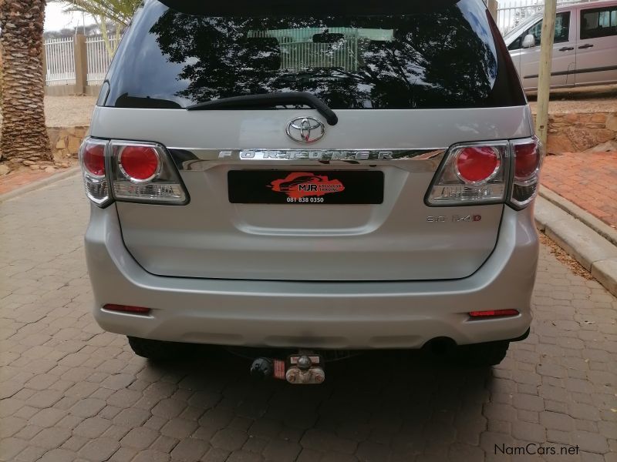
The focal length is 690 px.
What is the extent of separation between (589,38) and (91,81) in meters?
16.6

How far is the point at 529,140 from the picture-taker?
2.76 metres

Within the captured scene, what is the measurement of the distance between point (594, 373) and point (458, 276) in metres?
1.57

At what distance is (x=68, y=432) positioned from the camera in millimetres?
3213

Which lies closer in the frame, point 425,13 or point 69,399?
point 425,13

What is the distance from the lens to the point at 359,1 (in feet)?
9.61

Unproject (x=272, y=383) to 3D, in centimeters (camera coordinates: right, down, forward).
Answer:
(-19, 82, 370)

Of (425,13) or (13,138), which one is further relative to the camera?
(13,138)

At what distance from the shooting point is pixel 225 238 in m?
2.73

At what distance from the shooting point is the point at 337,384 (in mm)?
3674

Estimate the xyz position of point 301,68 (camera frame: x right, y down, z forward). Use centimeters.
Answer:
(-3, -65, 278)

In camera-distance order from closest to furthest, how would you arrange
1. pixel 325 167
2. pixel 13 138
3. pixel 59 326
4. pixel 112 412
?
pixel 325 167
pixel 112 412
pixel 59 326
pixel 13 138

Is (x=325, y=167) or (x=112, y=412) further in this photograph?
(x=112, y=412)

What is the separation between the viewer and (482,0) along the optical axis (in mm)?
3209

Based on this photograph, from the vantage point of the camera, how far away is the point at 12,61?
10.2m

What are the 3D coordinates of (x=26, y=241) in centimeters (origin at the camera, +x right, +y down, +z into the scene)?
(-267, 10, 653)

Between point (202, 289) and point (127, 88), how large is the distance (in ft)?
2.90

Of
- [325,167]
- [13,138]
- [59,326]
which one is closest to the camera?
[325,167]

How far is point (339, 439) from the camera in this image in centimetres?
313

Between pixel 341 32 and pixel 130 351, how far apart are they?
231 cm

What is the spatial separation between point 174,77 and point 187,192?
476 millimetres

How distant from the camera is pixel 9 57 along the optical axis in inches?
400

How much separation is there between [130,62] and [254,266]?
1003 mm
